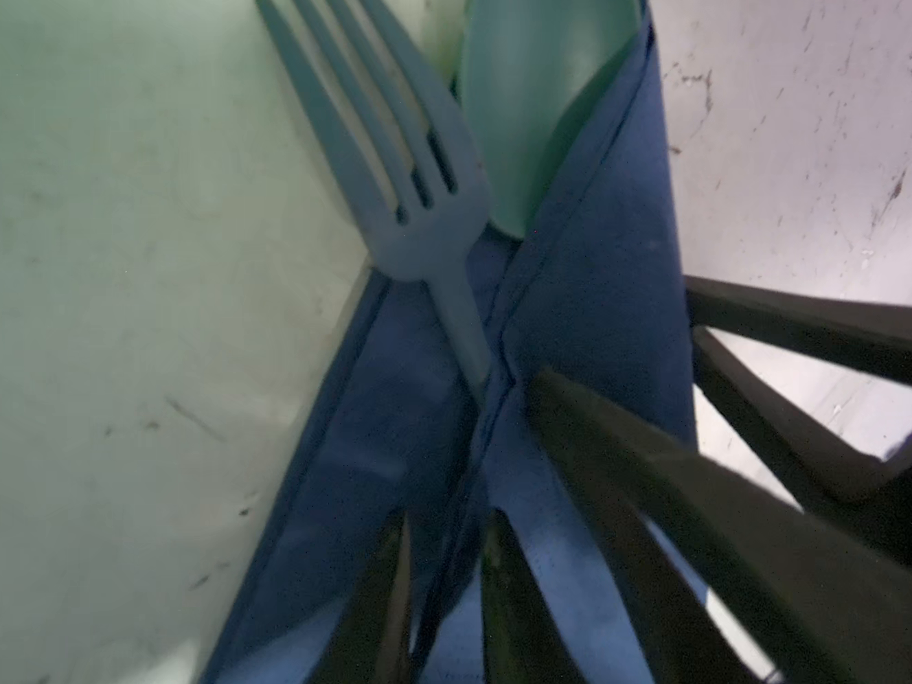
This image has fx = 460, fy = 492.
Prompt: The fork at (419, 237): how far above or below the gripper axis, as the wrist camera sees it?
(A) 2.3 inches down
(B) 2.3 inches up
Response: B

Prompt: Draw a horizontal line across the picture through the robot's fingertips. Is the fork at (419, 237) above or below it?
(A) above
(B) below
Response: A

